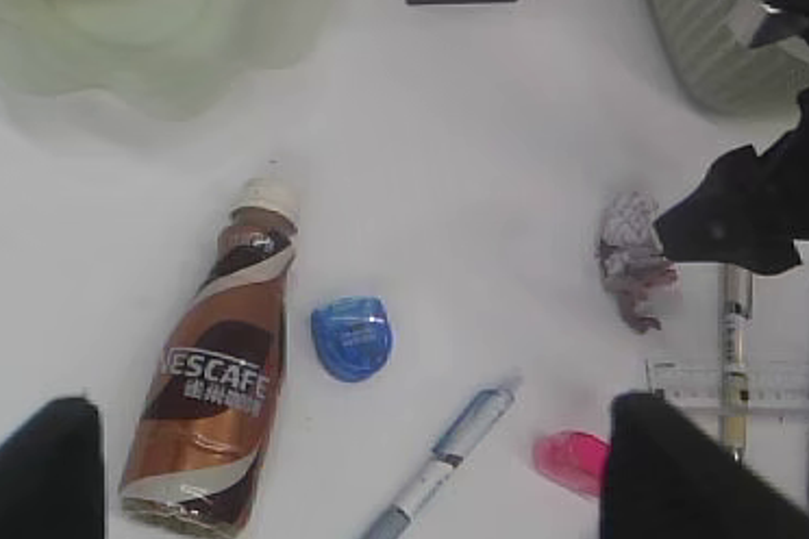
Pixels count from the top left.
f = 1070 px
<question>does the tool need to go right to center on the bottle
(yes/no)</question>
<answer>No</answer>
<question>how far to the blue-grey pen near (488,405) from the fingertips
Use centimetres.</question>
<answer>43 cm</answer>
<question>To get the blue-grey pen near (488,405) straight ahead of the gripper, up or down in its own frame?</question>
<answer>Down</answer>
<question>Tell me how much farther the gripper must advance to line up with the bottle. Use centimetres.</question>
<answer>28 cm</answer>
